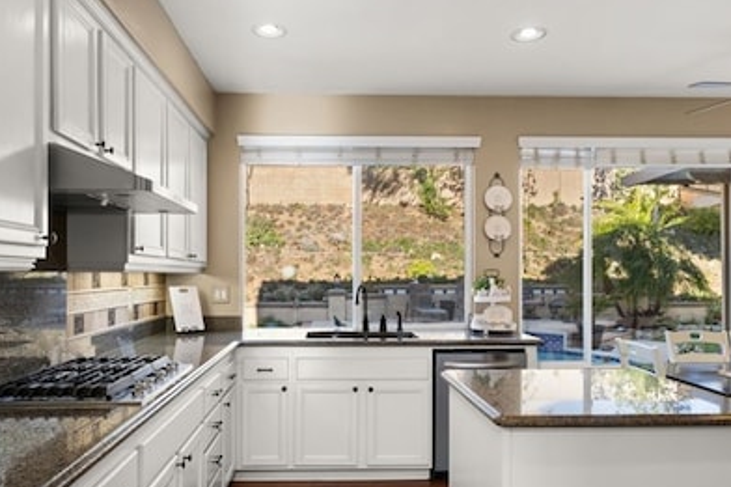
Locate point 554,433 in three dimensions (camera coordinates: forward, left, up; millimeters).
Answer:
(1774, -547, -555)

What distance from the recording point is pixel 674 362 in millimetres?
3578

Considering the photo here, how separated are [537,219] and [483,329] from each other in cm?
102

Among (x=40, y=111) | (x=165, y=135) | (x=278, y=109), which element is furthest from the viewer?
(x=278, y=109)

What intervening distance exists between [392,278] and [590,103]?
1932 mm

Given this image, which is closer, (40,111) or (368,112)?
(40,111)

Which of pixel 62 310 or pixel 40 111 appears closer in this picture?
pixel 40 111

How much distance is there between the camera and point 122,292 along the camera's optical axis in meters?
3.37

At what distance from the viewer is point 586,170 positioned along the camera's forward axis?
4689mm

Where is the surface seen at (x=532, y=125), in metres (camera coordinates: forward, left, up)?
(4.62, -1.21, 0.85)

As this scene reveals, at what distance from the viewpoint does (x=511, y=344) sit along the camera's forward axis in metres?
3.88

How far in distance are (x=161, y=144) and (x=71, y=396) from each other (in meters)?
1.62

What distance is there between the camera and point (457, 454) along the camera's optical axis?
236 cm

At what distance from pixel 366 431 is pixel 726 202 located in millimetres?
3260

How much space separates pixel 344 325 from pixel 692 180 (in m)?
2.85

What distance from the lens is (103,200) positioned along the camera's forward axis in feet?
7.00

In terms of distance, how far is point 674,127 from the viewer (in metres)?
4.65

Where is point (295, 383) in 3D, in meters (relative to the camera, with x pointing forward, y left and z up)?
(3.75, 0.44, -0.88)

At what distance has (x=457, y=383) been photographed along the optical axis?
2.29 m

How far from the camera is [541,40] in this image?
356cm

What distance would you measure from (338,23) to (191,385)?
1995 millimetres

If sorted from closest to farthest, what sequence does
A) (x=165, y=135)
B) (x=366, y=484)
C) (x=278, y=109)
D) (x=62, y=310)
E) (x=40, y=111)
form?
(x=40, y=111), (x=62, y=310), (x=165, y=135), (x=366, y=484), (x=278, y=109)
